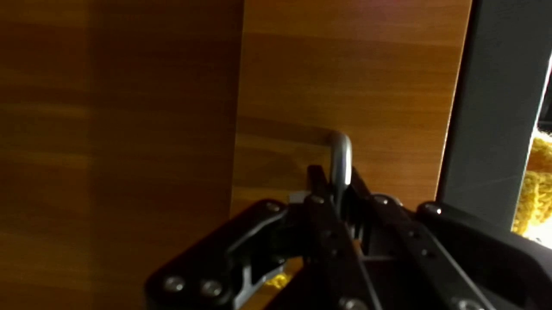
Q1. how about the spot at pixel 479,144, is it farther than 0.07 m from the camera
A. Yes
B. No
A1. A

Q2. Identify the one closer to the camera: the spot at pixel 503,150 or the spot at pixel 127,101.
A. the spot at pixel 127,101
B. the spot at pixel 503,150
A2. B

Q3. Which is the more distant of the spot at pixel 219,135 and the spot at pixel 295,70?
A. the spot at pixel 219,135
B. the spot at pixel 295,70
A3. A

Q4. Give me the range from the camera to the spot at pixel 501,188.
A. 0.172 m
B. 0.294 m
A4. A

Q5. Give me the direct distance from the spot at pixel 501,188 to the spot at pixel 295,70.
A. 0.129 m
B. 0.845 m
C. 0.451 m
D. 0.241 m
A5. A

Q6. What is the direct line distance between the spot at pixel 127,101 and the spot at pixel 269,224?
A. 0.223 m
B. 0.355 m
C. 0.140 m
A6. C

